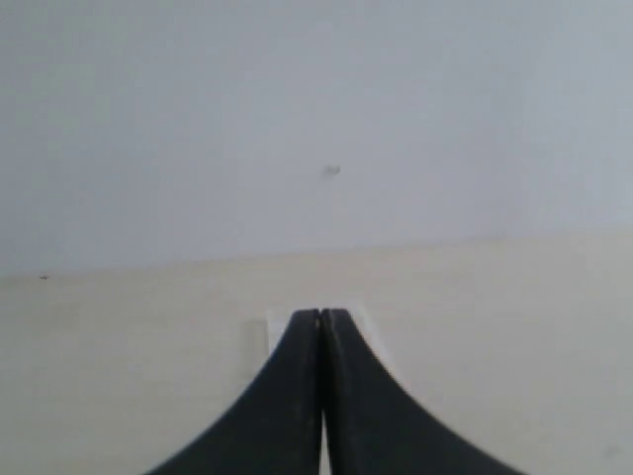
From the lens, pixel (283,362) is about 9.0 cm away.
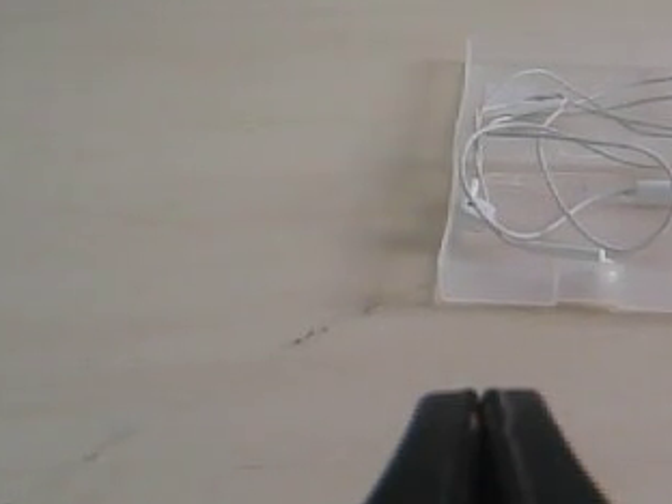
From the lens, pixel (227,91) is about 51.6 cm away.
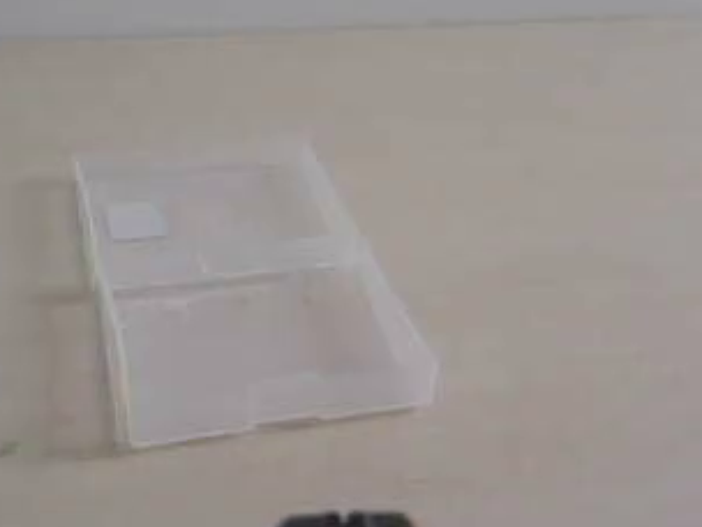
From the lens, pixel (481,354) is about 43.9 cm away.
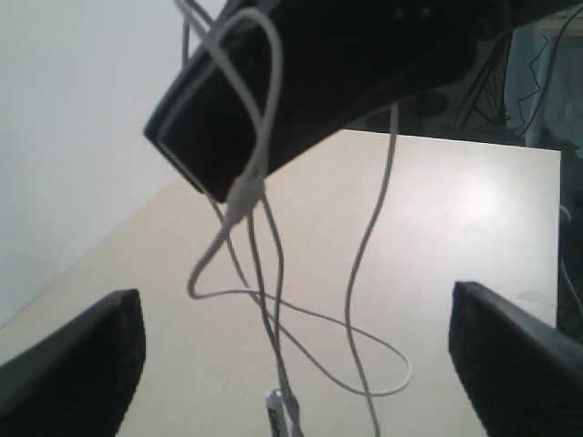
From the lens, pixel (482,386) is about 10.2 cm away.
